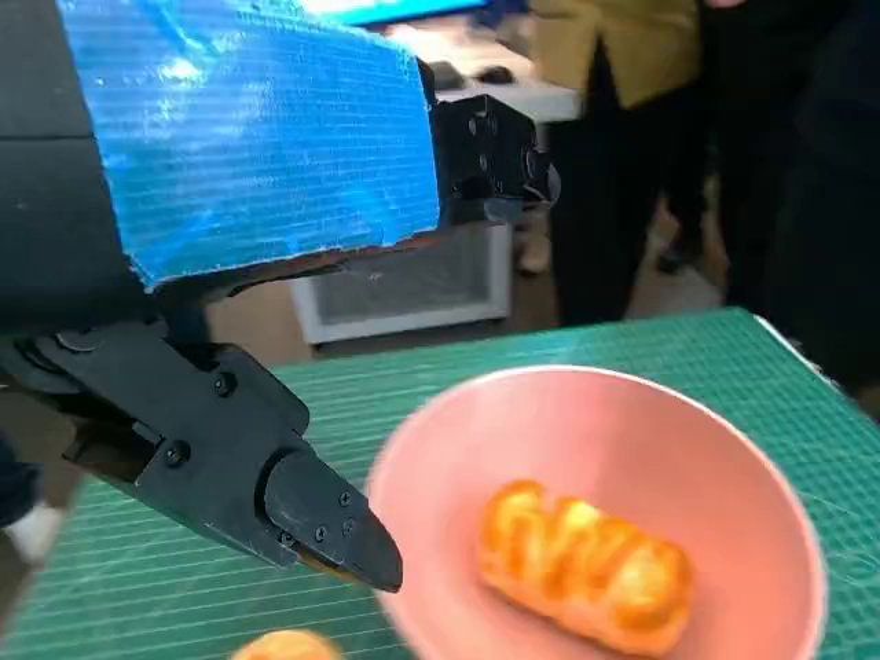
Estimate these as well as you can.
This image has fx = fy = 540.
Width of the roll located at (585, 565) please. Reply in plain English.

About 0.060 m across.

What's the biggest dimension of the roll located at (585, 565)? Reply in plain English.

Probably 0.107 m.

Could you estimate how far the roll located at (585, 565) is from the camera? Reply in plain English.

0.264 m.

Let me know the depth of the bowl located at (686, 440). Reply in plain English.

0.297 m or so.

